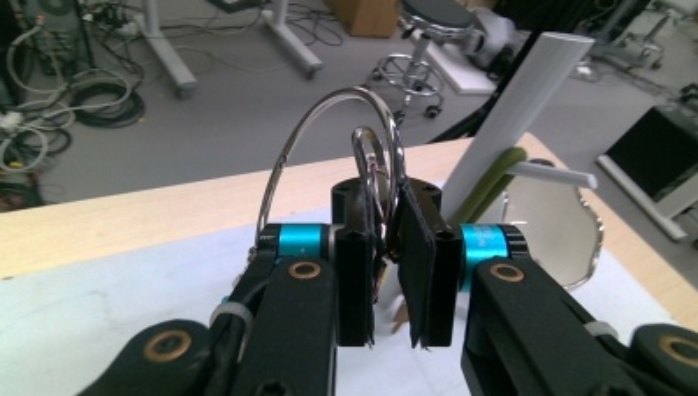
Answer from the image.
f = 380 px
[INFO] the spot at (633, 138) camera range: 1.9 metres
[INFO] deeper object, the spot at (264, 134) vs the spot at (523, 275): the spot at (264, 134)
[INFO] line length the spot at (171, 146) to the spot at (101, 81): 0.4 metres
